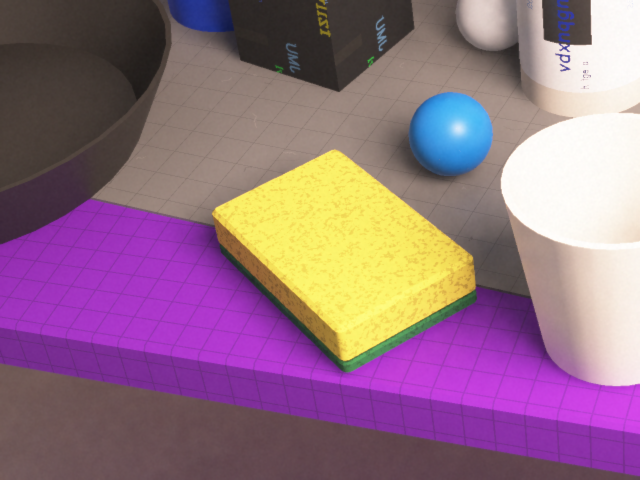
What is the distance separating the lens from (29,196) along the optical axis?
69.6 cm

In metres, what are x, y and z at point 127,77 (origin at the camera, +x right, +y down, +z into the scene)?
(-0.105, -0.089, 0.816)

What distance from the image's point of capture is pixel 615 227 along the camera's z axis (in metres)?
0.621

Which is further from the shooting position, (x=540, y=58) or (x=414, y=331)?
(x=540, y=58)

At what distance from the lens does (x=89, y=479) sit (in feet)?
4.656

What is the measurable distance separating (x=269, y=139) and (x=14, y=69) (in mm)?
173

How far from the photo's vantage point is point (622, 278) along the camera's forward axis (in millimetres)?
546

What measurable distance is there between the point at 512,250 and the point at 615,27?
0.407 ft

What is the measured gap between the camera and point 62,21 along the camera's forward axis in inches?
33.52

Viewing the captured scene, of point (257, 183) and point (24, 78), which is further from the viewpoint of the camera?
point (24, 78)

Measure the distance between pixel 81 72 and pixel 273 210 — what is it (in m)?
0.208

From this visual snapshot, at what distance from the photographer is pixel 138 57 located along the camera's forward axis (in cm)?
80.6

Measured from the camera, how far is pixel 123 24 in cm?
82.1

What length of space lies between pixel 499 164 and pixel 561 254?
0.176 metres

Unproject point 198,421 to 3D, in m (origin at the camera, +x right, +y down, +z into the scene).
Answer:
(-0.119, 0.177, 1.459)

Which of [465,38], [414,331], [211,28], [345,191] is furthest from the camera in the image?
[211,28]

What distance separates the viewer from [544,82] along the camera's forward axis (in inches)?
28.99

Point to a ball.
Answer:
(450, 134)
